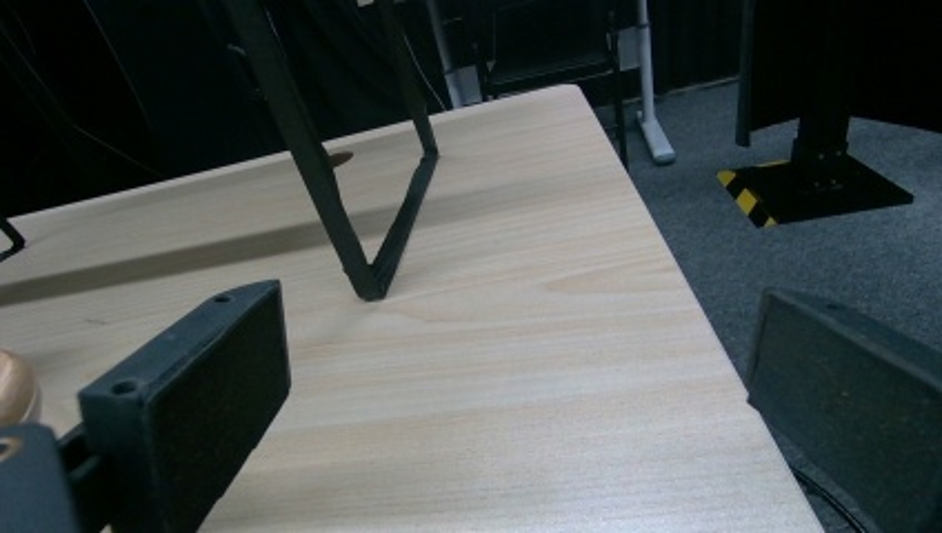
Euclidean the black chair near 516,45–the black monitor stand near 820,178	105 cm
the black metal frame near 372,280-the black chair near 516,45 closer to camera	the black metal frame
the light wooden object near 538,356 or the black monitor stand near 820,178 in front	the light wooden object
